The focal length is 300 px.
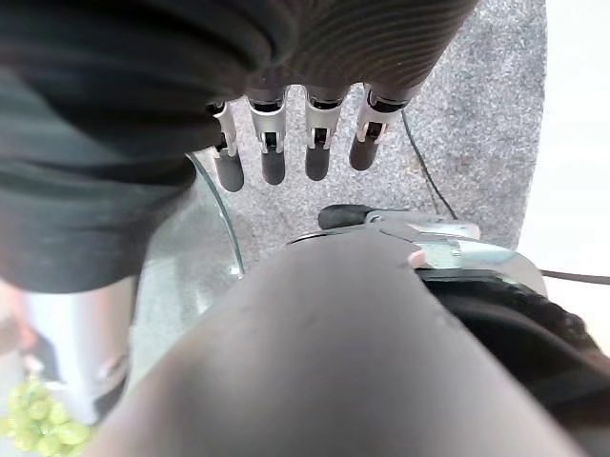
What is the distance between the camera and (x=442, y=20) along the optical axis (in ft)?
0.204

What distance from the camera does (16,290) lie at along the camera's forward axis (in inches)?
2.72

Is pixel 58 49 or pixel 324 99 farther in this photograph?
pixel 324 99

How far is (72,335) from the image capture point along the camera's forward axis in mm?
82

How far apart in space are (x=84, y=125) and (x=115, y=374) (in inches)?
3.47

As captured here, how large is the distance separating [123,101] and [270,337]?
0.077 meters

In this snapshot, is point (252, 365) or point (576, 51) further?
point (576, 51)

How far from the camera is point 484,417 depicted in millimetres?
68

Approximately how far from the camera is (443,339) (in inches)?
3.57

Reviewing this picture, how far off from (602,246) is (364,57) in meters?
0.782

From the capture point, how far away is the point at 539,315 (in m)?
0.108

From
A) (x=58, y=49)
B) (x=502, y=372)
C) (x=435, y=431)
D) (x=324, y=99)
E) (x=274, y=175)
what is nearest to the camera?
(x=58, y=49)

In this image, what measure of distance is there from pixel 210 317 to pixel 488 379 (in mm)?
90

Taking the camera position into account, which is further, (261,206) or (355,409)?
(261,206)

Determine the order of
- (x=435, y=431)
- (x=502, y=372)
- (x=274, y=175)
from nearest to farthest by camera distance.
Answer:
(x=435, y=431)
(x=502, y=372)
(x=274, y=175)

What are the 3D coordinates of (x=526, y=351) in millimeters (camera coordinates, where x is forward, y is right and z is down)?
(94, 74, 34)

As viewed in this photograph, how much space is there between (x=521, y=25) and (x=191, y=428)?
0.822 metres

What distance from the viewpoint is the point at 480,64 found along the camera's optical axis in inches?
23.11

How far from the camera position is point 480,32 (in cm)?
58.0

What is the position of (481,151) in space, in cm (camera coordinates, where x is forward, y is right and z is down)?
(60.5, 38.5, -18.4)

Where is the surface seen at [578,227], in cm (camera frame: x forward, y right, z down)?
(58.5, 56.4, -3.1)

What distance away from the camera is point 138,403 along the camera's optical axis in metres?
0.090

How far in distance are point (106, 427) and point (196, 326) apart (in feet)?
0.130
